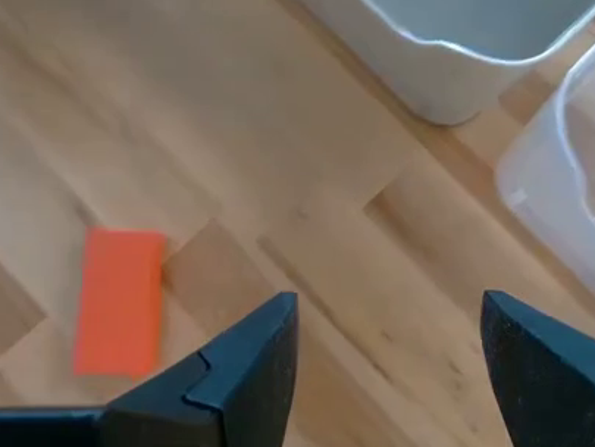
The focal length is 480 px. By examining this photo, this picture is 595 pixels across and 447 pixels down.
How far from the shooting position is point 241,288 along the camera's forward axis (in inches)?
8.78

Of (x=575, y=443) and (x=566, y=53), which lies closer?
(x=575, y=443)

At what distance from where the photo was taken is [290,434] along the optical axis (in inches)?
8.34

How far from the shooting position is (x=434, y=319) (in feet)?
0.714

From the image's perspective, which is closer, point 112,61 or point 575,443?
point 575,443

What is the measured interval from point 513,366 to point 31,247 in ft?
0.712

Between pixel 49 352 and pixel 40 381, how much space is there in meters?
0.013

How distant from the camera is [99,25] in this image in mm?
247

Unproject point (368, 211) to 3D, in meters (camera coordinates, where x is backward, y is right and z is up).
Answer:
(-0.227, 0.034, 0.006)

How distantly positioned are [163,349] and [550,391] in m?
0.181

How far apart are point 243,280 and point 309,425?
2.82 inches

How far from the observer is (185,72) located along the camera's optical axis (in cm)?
24.1

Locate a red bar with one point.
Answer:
(118, 300)

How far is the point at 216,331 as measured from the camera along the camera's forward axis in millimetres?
220

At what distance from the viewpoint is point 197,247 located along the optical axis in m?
0.227

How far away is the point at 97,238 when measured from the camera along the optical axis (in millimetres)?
213

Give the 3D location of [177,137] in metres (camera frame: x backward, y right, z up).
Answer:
(-0.236, -0.057, 0.041)
